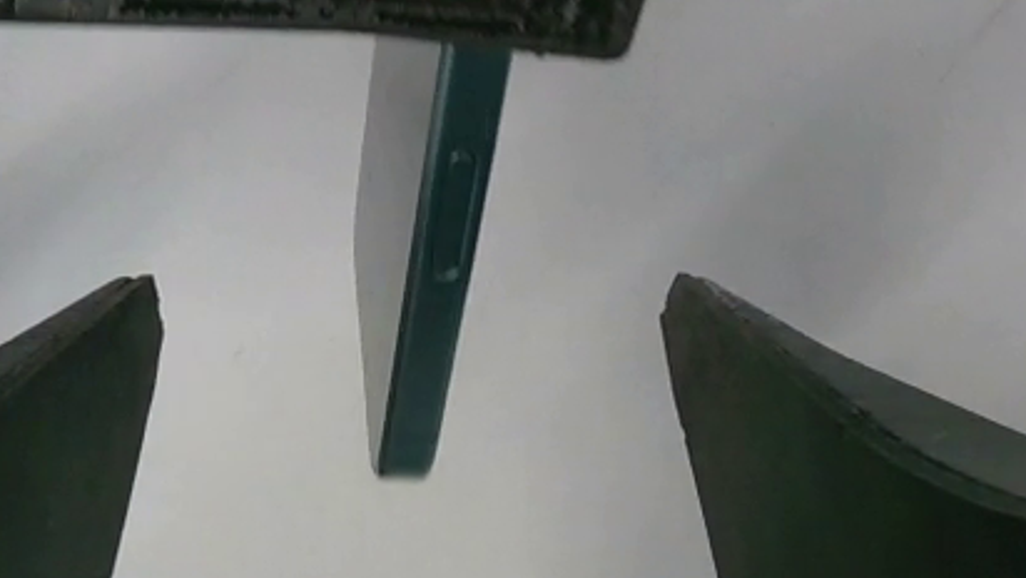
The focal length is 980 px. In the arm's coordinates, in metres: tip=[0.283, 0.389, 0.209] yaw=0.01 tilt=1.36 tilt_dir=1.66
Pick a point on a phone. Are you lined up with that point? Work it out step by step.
Phone: at (422, 237)
Where the gripper would land if lowered straight down: (409, 298)
Offset right in the picture ≈ 0.012 m
Offset up in the picture ≈ -0.002 m
Picture right, in the arm's axes = (cos(yaw), sin(yaw)) = (cos(0.01), sin(0.01)) = (1.000, 0.010)
Picture up, in the arm's axes = (-sin(yaw), cos(yaw)) = (-0.010, 1.000)
Move = offset right * picture right + offset up * picture up = 0.012 * (1.000, 0.010) + (-0.002) * (-0.010, 1.000) = (0.012, -0.002) m
New position = tip + move = (0.283, 0.389) + (0.012, -0.002) = (0.295, 0.387) m
Distance to move = sqrt(0.012^2 + (-0.002)^2) = 0.012 m
Lined up (within 0.02 m)? 0.012 < 0.02, so yes
